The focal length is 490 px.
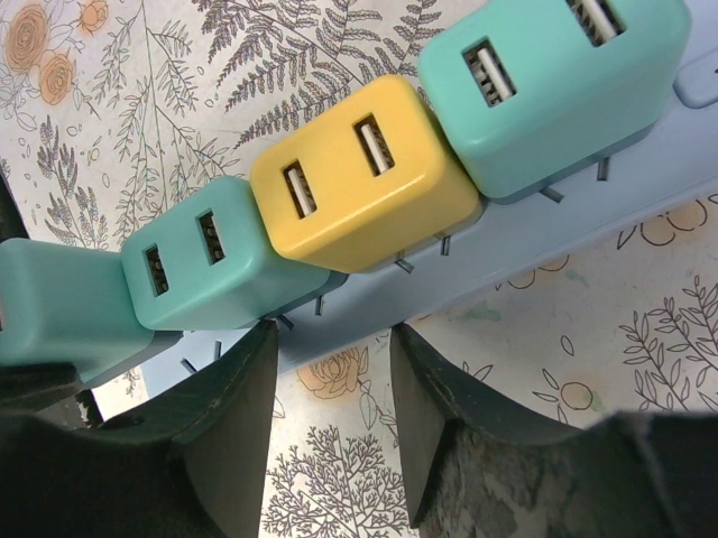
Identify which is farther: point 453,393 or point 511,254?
point 511,254

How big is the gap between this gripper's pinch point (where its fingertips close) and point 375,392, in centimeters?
3.1

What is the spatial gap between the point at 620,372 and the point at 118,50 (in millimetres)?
252

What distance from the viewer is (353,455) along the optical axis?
168 mm

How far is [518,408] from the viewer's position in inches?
3.30

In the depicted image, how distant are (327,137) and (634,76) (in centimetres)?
5.5

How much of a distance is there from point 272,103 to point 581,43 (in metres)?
0.136

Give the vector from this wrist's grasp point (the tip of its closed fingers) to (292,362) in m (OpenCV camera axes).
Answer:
(-0.014, 0.009, 0.002)

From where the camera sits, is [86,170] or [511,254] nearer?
[511,254]

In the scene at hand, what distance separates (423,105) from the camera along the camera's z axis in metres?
0.093

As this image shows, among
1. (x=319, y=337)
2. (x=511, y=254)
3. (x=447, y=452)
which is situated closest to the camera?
(x=447, y=452)

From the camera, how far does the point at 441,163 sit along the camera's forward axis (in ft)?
0.293

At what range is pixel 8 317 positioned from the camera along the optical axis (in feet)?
0.312

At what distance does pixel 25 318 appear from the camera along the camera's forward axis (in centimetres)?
9.4

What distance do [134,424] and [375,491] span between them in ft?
0.373

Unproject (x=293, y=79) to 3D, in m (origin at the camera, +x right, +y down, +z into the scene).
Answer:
(-0.026, -0.074, 0.189)

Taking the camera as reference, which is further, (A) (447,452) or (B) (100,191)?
(B) (100,191)

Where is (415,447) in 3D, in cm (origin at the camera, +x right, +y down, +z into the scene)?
(1.1, 3.7, 9.9)

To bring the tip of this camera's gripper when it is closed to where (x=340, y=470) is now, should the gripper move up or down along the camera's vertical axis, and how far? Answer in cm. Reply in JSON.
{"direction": "down", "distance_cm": 5.1}

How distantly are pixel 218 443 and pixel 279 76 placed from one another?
0.159 m

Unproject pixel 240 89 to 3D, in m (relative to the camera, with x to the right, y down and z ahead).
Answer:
(-0.049, -0.075, 0.200)

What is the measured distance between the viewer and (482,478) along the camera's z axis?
0.177 ft

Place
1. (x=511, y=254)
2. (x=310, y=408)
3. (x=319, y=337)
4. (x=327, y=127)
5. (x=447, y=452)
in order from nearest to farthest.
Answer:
(x=447, y=452) < (x=327, y=127) < (x=511, y=254) < (x=319, y=337) < (x=310, y=408)

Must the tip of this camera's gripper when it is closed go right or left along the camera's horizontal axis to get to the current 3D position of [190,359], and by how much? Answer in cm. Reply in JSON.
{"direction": "left", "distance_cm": 5.2}

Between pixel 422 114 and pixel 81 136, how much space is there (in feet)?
0.705

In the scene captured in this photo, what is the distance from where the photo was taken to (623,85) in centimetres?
8.3

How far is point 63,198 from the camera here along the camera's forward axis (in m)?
0.240
